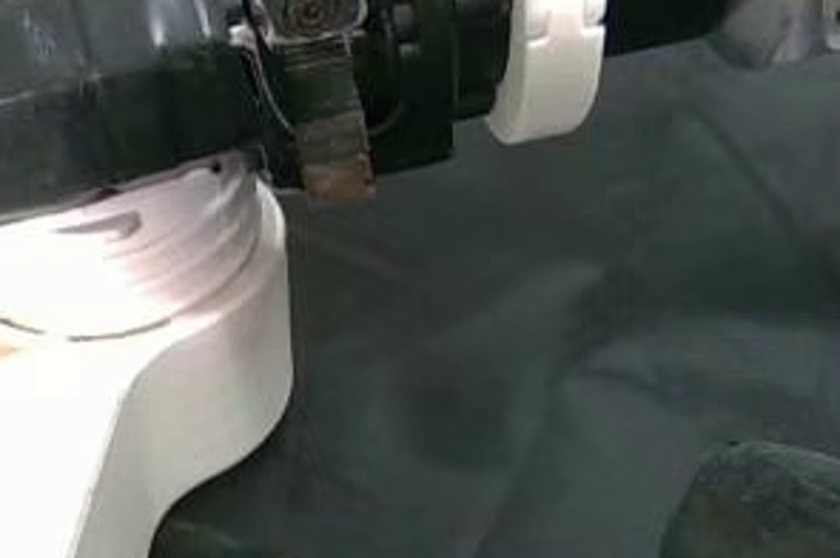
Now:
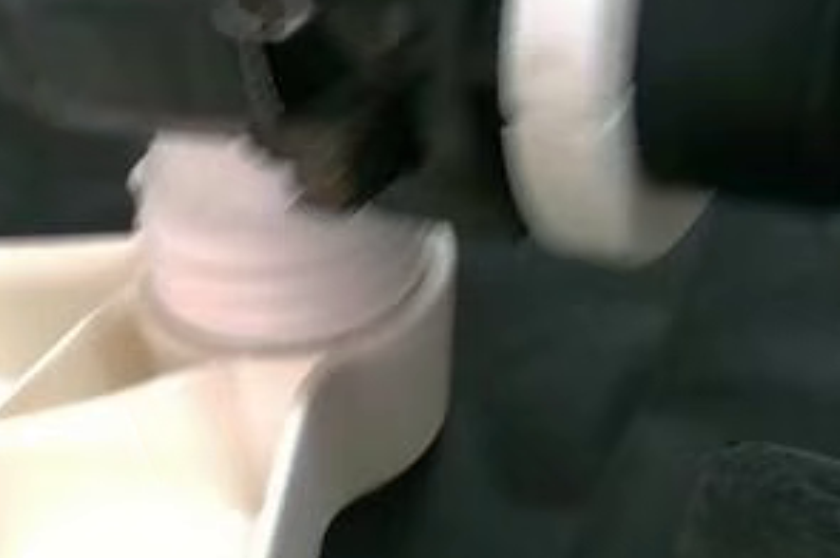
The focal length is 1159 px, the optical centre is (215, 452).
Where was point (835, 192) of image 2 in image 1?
moved
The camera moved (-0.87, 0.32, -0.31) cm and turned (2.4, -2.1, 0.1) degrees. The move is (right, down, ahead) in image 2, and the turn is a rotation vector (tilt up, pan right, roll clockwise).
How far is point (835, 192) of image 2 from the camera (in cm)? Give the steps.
Same point in image 1: it moved, so can't triangulate
Depth by eye ≈ 10.7 cm
